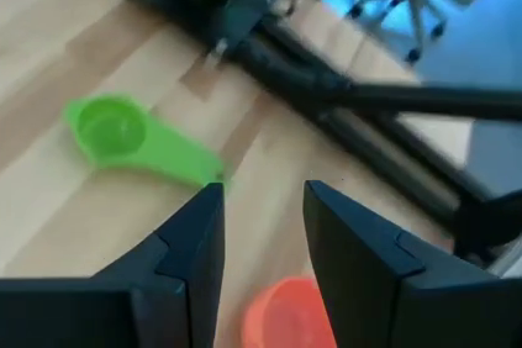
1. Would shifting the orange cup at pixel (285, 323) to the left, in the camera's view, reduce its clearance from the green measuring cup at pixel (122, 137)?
Yes.
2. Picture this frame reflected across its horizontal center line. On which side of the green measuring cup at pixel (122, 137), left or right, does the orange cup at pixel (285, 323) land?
Right.
